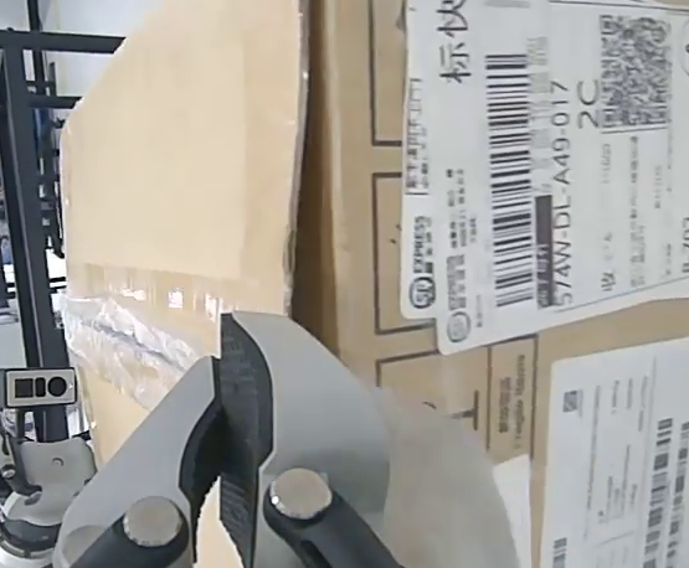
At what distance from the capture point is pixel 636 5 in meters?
0.15

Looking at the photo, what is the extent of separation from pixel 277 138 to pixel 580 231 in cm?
7.6

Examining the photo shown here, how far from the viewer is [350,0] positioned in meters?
0.11

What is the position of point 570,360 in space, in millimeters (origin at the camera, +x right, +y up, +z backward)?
(55, -20, -156)

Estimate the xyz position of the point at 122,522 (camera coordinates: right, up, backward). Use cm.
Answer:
(-3.1, -3.4, -7.9)

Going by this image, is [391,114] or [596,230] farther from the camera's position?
[596,230]

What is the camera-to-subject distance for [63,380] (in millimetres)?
488

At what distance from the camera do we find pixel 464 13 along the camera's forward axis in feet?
0.41

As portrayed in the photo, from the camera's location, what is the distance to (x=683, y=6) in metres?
0.16

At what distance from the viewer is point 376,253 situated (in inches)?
4.78

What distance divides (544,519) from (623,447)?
3.2cm

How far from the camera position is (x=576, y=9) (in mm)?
141

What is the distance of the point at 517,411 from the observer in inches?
5.83

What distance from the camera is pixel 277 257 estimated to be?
0.412ft

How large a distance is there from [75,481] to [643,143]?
41.8cm

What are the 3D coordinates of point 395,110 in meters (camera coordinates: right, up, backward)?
(0.009, 0.033, -0.120)

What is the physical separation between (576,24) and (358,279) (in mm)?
77

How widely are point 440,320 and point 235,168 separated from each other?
5.8 cm

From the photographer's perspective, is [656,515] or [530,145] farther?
[656,515]

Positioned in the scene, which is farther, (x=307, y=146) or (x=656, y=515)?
(x=656, y=515)
